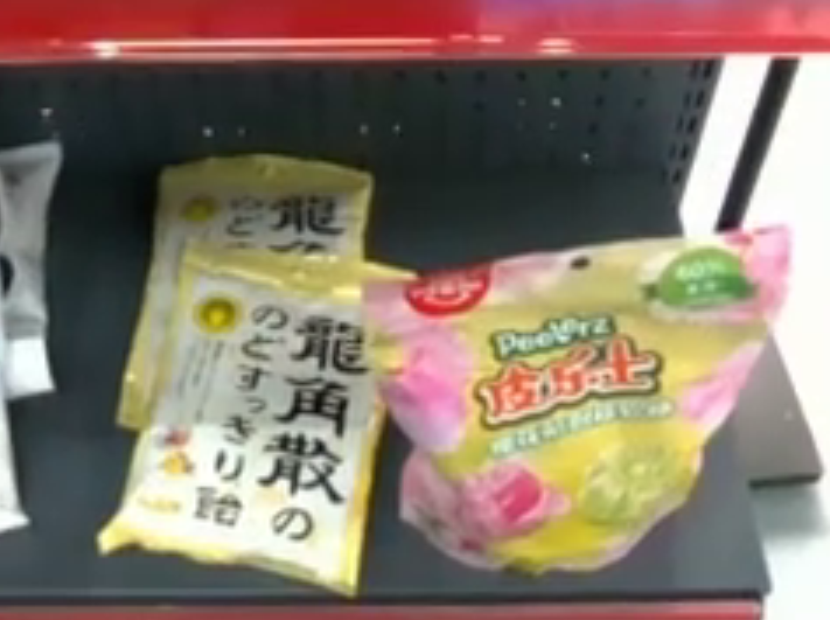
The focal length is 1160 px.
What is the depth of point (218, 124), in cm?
73.8
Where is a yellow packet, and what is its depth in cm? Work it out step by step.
Location: (257, 446)
Edges: (159, 394), (380, 433)
Apparent size = √((380 − 159)² + (433 − 394)²) = 224 px
True size ≈ 12.1 cm
Distance = focal length × true size / apparent size = 1160 × 12.1 / 224 = 62.7 cm
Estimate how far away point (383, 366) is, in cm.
48.8
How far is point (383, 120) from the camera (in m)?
0.737
